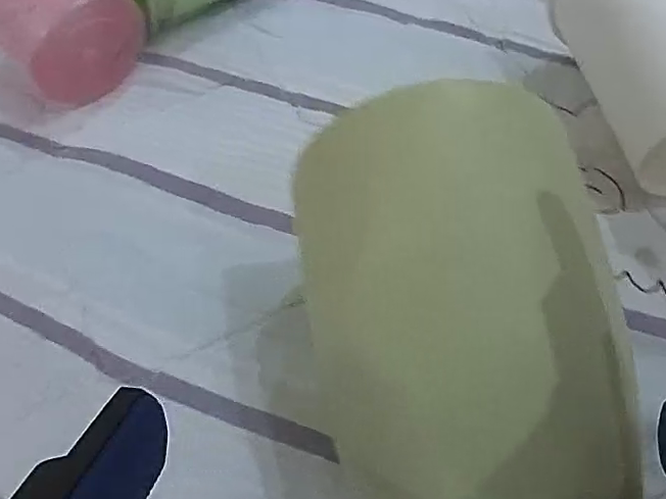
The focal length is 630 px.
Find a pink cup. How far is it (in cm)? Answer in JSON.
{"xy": [44, 3], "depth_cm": 20.7}
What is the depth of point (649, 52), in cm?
20.3
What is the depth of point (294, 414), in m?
0.17
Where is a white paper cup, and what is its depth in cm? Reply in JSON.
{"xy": [634, 12], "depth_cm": 21.0}
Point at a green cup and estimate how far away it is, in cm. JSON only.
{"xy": [459, 288], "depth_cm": 12.2}
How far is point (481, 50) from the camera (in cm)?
27.3
